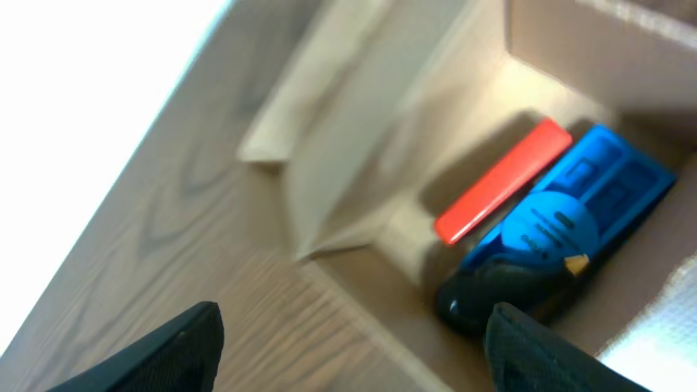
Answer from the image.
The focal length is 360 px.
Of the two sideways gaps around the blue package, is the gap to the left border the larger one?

Yes.

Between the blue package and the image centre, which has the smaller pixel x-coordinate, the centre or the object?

The centre.

